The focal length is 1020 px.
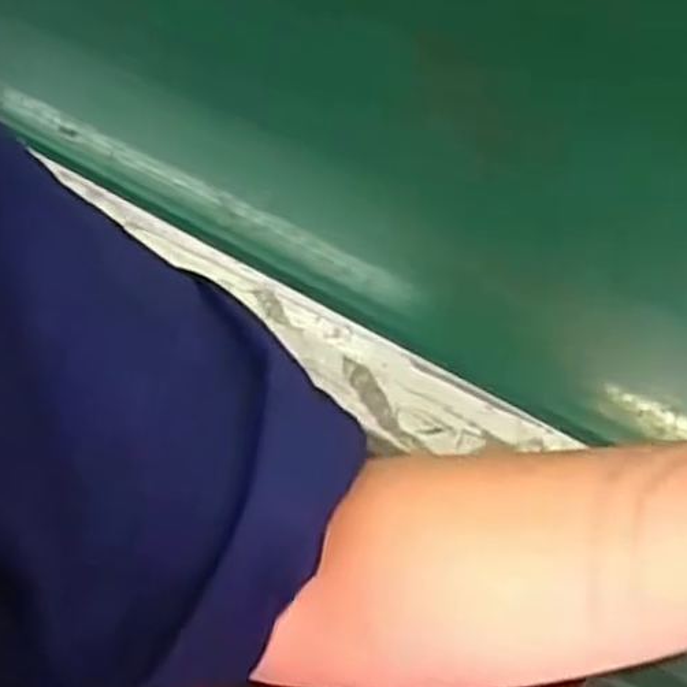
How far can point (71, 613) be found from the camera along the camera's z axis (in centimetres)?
25.9

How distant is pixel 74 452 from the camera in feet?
0.839

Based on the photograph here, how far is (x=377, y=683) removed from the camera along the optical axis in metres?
0.317

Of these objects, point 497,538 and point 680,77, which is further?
point 680,77

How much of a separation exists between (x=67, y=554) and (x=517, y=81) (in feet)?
2.018

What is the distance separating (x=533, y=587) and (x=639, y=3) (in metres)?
0.522

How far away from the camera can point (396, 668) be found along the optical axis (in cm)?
31.4

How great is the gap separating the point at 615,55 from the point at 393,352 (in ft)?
1.462

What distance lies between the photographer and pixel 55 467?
0.252 meters

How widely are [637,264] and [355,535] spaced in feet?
2.005

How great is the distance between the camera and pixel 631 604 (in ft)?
0.935

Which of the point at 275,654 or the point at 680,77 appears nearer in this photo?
the point at 275,654

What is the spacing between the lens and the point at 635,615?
0.286m

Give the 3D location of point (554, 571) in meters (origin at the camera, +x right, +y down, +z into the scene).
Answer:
(0.058, 0.062, 0.289)

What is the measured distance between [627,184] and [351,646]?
1.928 ft

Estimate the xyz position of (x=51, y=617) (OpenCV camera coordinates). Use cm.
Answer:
(-7.2, 6.7, 25.6)

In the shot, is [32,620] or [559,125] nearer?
[32,620]

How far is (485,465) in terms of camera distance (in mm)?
312

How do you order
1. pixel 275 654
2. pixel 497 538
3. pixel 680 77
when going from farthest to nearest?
pixel 680 77 > pixel 275 654 > pixel 497 538

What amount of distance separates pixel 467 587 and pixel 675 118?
0.562m

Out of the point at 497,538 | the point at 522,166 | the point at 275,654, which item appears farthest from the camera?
the point at 522,166

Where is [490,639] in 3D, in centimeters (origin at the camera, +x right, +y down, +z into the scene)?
(4.2, 8.4, 30.2)

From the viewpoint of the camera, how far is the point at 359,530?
0.309m
